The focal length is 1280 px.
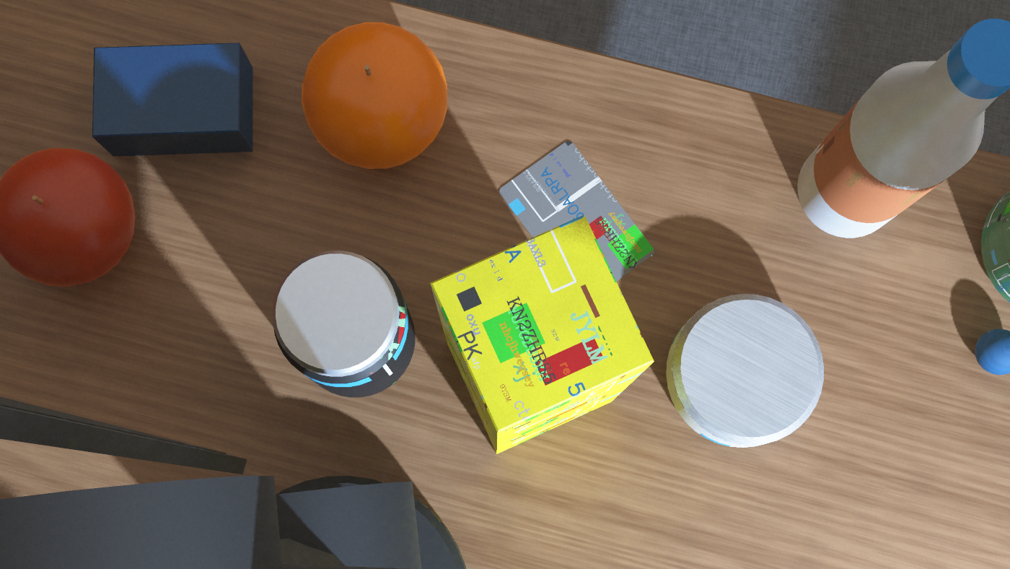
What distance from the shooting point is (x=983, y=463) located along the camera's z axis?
0.737 metres

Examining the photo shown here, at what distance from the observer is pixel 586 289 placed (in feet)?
1.790

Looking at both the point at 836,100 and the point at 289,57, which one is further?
the point at 836,100

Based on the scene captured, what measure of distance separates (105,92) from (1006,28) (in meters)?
0.478

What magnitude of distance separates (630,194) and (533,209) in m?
0.059

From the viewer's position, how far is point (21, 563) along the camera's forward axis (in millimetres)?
311

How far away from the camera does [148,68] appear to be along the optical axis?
73.0 cm

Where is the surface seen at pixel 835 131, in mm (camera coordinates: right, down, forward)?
(178, -83, 689)

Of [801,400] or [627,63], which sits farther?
[627,63]

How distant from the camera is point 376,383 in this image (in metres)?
0.692

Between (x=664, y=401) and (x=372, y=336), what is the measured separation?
0.638 feet

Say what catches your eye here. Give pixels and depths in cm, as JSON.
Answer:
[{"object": "jar", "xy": [343, 323], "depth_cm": 63.8}, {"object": "card", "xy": [573, 196], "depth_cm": 76.1}]

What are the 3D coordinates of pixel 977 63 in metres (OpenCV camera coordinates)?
(0.198, -0.093, 0.536)

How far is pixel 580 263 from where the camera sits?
1.796 ft

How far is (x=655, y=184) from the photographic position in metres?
0.764

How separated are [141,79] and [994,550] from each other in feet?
1.826

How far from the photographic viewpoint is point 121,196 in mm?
711

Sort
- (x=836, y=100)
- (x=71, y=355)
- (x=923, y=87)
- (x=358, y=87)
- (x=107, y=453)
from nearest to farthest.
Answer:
(x=107, y=453) < (x=923, y=87) < (x=358, y=87) < (x=71, y=355) < (x=836, y=100)
